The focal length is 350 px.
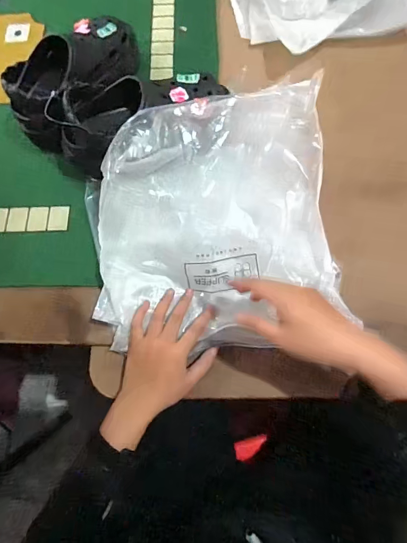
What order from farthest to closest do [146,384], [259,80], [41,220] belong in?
[259,80], [41,220], [146,384]

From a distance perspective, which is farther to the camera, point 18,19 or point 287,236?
point 18,19

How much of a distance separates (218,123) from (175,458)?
1.705 ft

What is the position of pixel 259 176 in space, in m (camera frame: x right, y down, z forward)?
(0.072, -0.122, 0.446)

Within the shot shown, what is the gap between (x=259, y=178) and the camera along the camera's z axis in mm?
447

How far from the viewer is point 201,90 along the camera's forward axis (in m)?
0.482

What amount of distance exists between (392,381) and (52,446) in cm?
88.4

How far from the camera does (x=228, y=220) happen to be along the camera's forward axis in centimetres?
45.5

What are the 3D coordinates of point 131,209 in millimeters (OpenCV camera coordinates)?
(-93, -80, 451)

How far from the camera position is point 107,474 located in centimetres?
57.4

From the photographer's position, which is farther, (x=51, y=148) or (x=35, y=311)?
(x=51, y=148)

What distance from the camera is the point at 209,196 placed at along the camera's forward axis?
442 mm

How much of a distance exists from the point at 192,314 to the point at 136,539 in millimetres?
366

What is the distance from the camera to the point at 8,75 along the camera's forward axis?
489mm

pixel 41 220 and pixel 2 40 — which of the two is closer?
pixel 41 220

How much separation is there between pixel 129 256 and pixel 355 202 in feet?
1.076

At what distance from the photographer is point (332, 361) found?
319 mm

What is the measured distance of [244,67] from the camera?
59.1 centimetres

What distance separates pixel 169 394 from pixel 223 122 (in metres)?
0.337

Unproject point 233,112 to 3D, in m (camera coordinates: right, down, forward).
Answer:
(0.037, -0.196, 0.429)

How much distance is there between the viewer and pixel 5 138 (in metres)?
0.566

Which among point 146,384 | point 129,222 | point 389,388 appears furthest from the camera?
point 129,222

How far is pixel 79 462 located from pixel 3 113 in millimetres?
815
